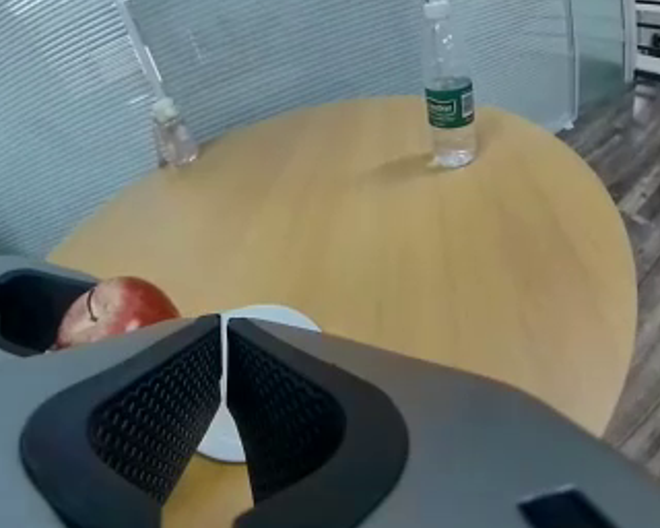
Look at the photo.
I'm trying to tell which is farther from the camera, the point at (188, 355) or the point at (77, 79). The point at (77, 79) is the farther one.
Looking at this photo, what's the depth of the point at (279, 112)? Looks like 97.4 cm.
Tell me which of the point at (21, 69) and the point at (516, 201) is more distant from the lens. Looks like the point at (21, 69).
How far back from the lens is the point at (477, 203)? About 39.2 cm from the camera.
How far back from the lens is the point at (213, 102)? Approximately 86.3 cm.
